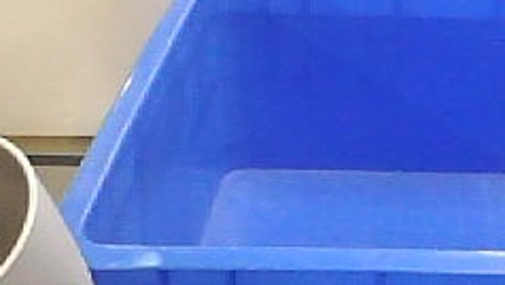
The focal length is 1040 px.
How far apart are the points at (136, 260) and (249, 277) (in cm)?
4.9
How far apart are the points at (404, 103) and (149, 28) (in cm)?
20.4
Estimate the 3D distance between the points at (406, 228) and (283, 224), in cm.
8.6
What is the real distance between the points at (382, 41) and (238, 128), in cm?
12.6
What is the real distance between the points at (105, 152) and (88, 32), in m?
0.307
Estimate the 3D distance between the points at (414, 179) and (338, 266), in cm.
34.0
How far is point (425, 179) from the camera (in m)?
0.774
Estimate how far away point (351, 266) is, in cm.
43.7
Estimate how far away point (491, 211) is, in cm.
74.2
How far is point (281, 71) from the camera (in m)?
0.749
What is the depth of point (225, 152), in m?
0.765
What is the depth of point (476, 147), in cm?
76.8
